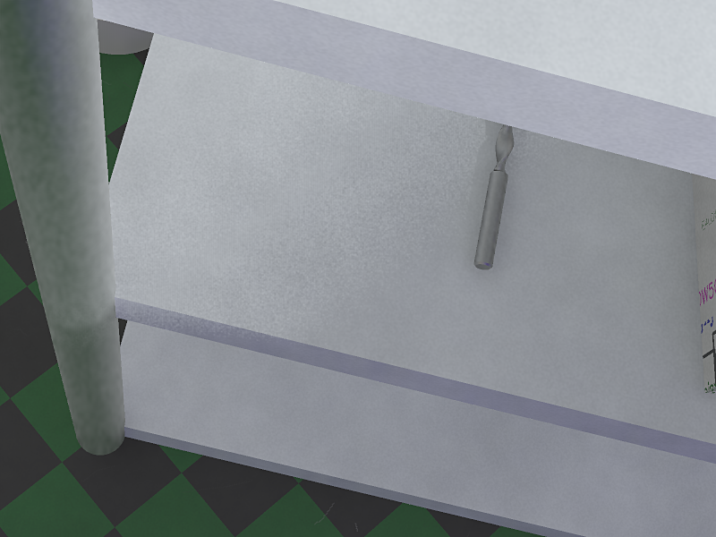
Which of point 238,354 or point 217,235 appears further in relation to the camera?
point 238,354

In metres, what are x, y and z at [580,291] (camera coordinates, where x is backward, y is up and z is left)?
(-0.342, -0.006, -0.057)

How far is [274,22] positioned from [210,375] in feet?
1.012

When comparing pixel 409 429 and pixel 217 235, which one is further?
pixel 409 429

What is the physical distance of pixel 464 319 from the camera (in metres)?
0.335

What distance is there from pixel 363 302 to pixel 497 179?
48mm

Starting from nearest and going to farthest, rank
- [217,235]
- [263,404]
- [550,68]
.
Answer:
[550,68]
[217,235]
[263,404]

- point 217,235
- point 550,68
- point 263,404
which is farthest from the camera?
point 263,404

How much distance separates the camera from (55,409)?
1.597 feet

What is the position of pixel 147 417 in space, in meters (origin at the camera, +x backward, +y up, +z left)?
(-0.473, -0.053, 0.074)

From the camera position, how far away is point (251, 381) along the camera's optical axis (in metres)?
0.482

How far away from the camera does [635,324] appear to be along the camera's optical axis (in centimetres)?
34.2

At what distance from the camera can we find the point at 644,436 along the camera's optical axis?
341 mm

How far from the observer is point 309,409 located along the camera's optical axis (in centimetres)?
48.2

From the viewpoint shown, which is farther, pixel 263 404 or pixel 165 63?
pixel 263 404

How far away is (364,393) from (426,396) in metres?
0.023

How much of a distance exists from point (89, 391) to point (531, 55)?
239mm

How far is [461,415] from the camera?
49.0cm

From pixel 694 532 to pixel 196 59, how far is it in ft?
0.870

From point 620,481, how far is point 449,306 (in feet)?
0.608

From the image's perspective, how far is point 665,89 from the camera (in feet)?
0.601

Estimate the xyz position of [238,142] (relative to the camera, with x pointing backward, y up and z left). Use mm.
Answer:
(-341, 32, 30)

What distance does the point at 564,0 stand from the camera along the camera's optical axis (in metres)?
0.185
